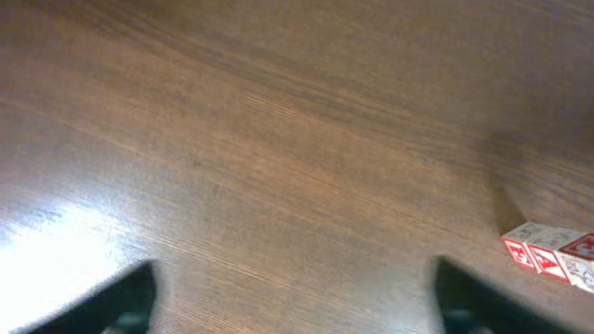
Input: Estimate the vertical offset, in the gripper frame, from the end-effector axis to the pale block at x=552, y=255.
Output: down: 3.7 inches
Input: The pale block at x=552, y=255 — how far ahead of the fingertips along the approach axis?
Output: 4.3 inches
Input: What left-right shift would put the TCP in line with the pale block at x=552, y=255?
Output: right: 7.9 inches
